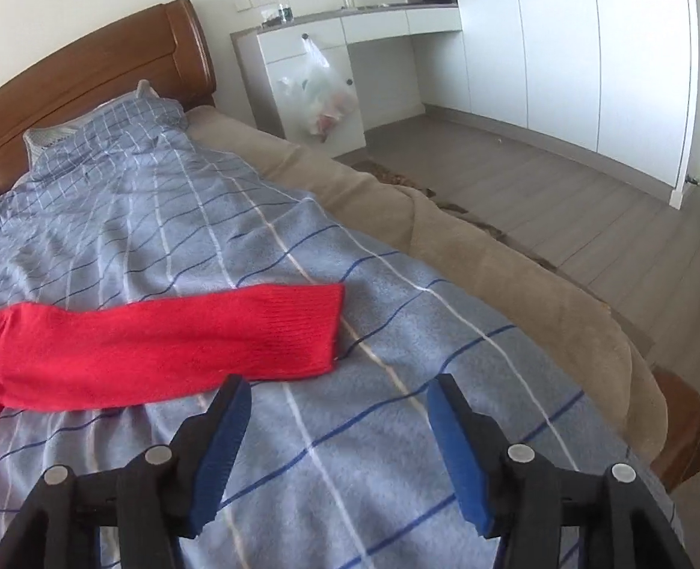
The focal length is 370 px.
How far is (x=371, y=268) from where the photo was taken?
23.8 cm

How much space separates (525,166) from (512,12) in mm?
794

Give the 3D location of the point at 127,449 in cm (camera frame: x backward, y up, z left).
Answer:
(-17.9, -10.0, 13.4)

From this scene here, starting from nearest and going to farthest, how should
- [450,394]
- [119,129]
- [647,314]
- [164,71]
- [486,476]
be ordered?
[486,476]
[450,394]
[647,314]
[119,129]
[164,71]

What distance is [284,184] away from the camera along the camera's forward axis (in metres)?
0.490

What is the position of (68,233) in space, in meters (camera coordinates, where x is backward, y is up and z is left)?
(-0.495, 0.088, 0.480)

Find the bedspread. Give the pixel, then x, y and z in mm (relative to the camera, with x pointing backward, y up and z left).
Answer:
(345, 474), at (-137, -77, 1)

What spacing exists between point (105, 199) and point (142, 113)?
33.73 inches

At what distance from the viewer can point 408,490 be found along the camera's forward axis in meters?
0.126

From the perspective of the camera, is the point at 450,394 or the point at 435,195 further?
the point at 435,195

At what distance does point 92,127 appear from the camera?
3.697ft

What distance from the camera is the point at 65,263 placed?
0.382m

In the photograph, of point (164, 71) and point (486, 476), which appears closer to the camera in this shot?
point (486, 476)

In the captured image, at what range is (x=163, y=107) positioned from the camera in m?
1.200

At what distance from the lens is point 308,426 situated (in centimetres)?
15.7

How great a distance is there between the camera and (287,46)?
131.6cm

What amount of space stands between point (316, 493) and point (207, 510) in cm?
8.0

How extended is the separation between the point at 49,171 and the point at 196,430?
1.500m
